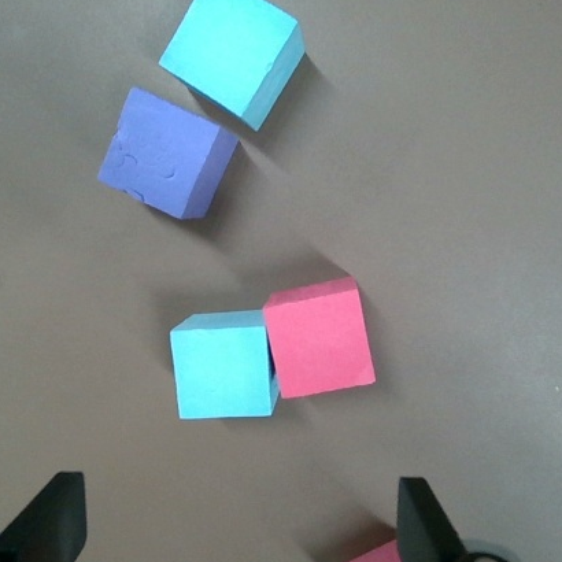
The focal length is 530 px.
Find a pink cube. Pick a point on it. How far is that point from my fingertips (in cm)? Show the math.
Where the fingertips would meet: at (242, 504), depth ≈ 16.4 cm
Pink cube: at (315, 324), depth ≈ 32.2 cm
Ahead = object depth - fingertip depth = 32.2 - 16.4 = 15.8 cm
Right of the fingertips ≈ 3.5 cm
Down from the fingertips ≈ -5.0 cm
Distance = √(ahead² + right² + down²) = √(15.8² + 3.5² + (-5.0)²) = 16.9 cm
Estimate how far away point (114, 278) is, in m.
0.40
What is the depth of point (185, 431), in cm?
41.0
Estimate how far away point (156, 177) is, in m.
0.32
